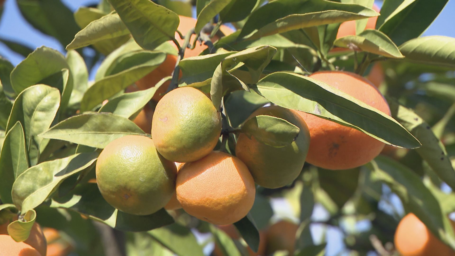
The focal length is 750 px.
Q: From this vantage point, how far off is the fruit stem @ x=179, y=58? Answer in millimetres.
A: 511
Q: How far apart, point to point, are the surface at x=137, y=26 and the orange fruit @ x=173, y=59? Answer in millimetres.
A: 82
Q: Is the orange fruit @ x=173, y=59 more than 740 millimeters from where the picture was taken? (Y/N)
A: N
